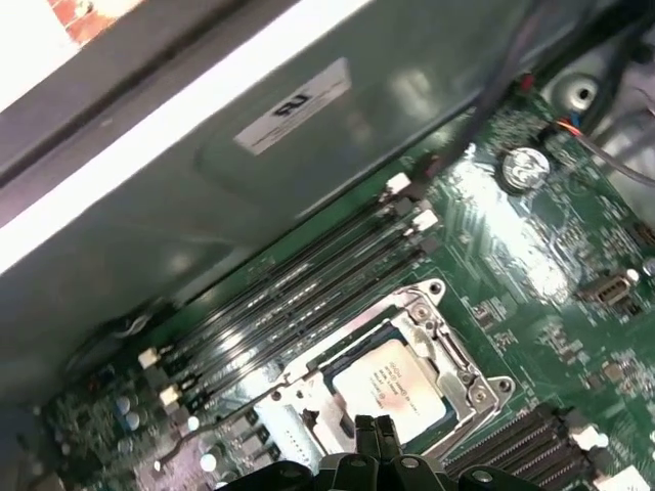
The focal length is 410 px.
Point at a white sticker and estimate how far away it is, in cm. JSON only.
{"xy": [305, 101], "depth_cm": 9.5}
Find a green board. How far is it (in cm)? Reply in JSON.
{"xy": [515, 256], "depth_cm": 19.3}
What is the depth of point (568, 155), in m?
0.193
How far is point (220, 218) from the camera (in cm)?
13.6
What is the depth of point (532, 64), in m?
0.202
